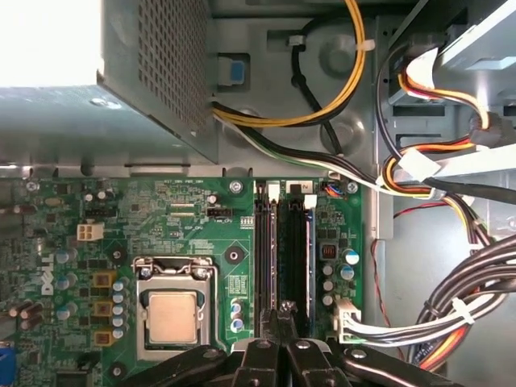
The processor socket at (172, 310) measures 3.1 cm across.
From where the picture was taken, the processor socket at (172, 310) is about 19.7 cm away.
